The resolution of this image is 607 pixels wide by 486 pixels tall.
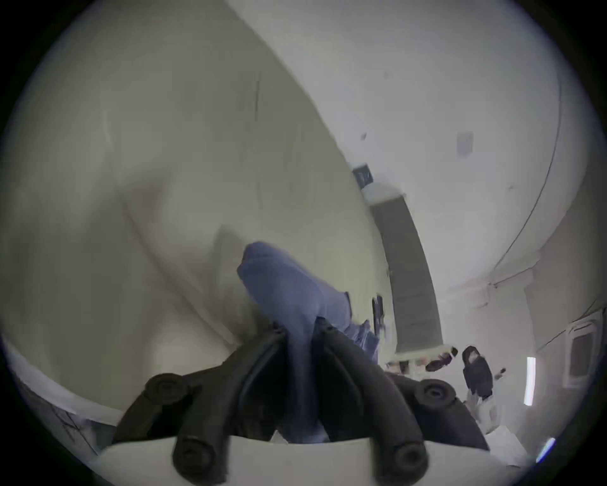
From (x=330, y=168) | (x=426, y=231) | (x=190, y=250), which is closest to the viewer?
(x=190, y=250)

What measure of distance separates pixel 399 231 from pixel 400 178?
1.491 ft

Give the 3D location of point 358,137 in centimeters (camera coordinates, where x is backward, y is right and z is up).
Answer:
(-101.3, 35.5, 69.8)

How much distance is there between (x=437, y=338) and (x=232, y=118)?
4.053ft

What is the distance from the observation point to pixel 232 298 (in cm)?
16.3

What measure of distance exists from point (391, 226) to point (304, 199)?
3.604 feet

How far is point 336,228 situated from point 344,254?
8.1 cm

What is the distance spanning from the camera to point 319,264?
35.2 centimetres

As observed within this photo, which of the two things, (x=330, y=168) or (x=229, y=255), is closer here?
(x=229, y=255)

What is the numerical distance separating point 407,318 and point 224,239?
3.541 feet

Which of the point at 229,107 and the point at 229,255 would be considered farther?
the point at 229,107

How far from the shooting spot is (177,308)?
11.4 centimetres

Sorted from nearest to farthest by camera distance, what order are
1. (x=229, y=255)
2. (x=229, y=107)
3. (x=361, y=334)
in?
(x=229, y=255), (x=229, y=107), (x=361, y=334)

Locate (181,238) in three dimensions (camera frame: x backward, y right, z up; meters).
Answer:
(-0.130, -0.104, 0.004)

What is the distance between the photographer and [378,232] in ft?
4.18

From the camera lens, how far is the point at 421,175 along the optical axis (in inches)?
47.13

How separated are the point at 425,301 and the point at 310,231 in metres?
0.95

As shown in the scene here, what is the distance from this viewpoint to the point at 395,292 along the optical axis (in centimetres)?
99.3

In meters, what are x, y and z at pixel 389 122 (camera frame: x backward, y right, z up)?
(-0.887, 0.540, 0.771)

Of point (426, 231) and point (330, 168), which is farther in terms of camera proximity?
point (426, 231)

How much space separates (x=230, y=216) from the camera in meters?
0.18

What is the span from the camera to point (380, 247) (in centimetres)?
121.5

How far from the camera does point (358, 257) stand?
2.168 ft
